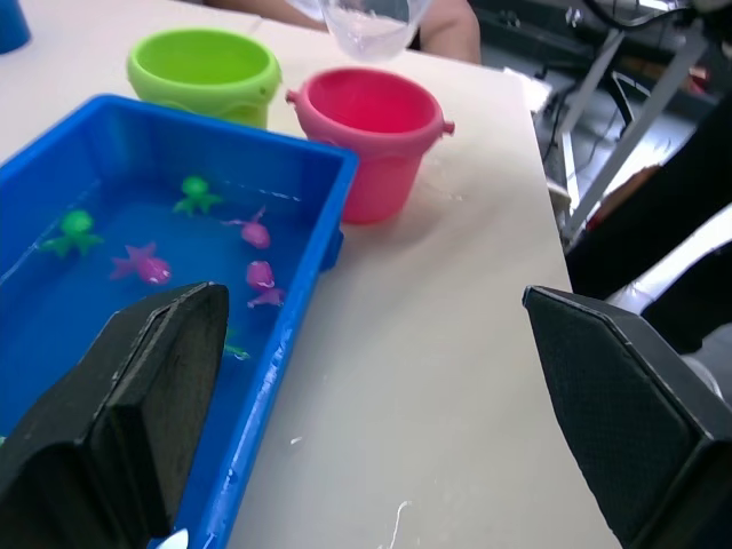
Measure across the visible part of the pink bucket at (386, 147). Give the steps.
Real size ≈ 12.2 cm
Edges: (350, 68), (408, 194)
Size in the image = √((408 − 350)² + (194 − 68)²) = 139 px
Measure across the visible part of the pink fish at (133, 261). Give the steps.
Real size ≈ 3.9 cm
Edges: (112, 259), (169, 265)
Size in the image = √((169 − 112)² + (265 − 259)²) = 57 px
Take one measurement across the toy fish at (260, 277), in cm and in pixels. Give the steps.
Real size ≈ 2.1 cm
Edges: (260, 261), (260, 291)
Size in the image = 291 − 261 = 30 px
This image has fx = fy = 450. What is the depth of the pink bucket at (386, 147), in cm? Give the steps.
Depth = focal length × real size ÷ size in the image = 450 × 12.2 ÷ 139 = 39.5 cm
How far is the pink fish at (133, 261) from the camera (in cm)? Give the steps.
Depth = focal length × real size ÷ size in the image = 450 × 3.9 ÷ 57 = 30.8 cm
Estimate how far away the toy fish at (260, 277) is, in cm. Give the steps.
Depth = focal length × real size ÷ size in the image = 450 × 2.1 ÷ 30 = 31.5 cm
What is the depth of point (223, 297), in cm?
9.8
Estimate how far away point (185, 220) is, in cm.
33.5
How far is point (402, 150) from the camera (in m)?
0.338
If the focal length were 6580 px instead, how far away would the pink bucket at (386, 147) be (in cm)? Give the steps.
Depth = focal length × real size ÷ size in the image = 6580 × 12.2 ÷ 139 = 577.5 cm
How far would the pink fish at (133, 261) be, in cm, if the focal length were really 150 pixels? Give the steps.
Depth = focal length × real size ÷ size in the image = 150 × 3.9 ÷ 57 = 10.3 cm
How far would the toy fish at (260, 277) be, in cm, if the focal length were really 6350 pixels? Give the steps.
Depth = focal length × real size ÷ size in the image = 6350 × 2.1 ÷ 30 = 444.5 cm
